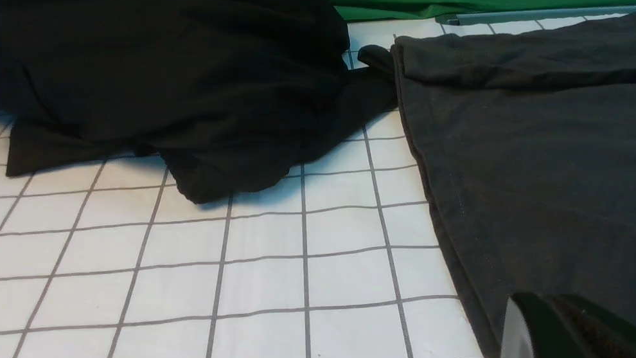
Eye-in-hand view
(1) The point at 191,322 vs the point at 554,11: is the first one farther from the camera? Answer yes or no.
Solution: no
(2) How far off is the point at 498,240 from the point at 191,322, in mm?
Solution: 174 millimetres
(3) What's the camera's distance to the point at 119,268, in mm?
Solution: 328 millimetres
